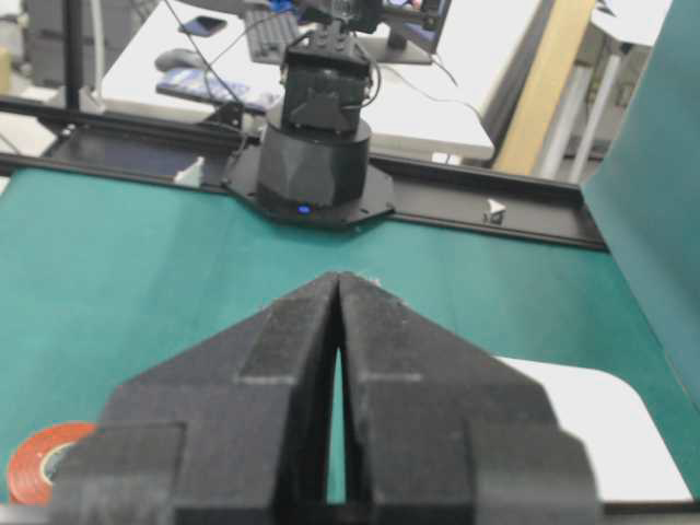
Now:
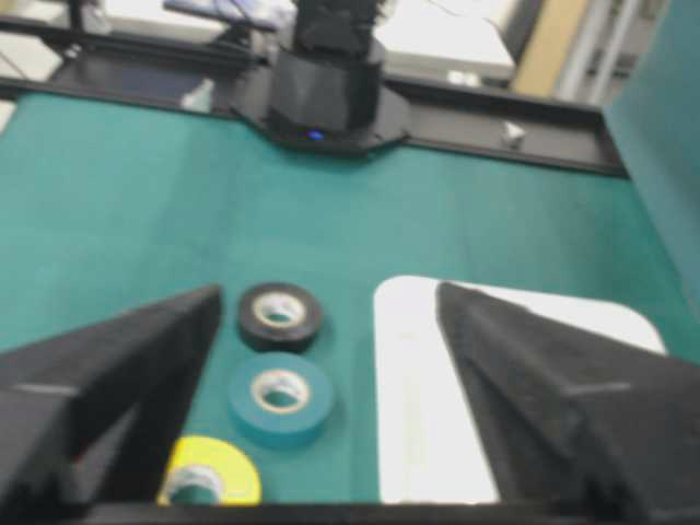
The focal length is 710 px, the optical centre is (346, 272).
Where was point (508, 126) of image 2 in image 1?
[490, 202]
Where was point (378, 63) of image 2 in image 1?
[365, 142]
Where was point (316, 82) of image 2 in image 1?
[304, 159]
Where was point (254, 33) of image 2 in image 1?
[244, 114]
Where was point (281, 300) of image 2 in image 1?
hidden
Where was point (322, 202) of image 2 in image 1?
[310, 273]
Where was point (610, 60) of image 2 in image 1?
[586, 144]
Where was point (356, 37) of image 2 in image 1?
[343, 117]
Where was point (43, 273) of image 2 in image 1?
[32, 341]
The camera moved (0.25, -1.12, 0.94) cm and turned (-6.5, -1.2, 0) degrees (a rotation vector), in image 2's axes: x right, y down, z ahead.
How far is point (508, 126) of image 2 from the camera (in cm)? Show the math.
In image 1: (490, 202)
Lens distortion: small
Corrected for the turn = (490, 202) rotated by (6.5, 1.2, 0) degrees = (508, 119)
Disparity in y = 119 - 126 = -7 px, too small to triangulate
Estimated depth: about 88.9 cm
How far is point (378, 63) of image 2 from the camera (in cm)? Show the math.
In image 1: (365, 142)
Lens distortion: small
Corrected for the turn = (365, 142) rotated by (6.5, 1.2, 0) degrees = (381, 56)
Disparity in y = 56 - 63 = -7 px, too small to triangulate
Estimated depth: about 75.9 cm
